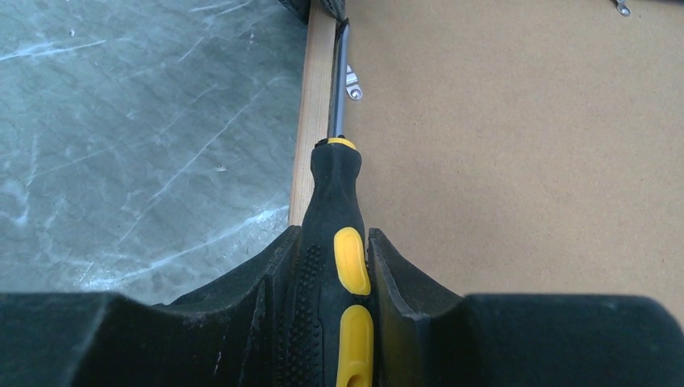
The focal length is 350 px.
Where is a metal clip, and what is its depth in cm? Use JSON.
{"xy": [352, 85], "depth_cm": 19.2}
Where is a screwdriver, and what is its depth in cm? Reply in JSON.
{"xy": [323, 348], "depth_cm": 9.2}
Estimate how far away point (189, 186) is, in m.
0.177
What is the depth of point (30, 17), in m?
0.190
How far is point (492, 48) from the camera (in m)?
0.211
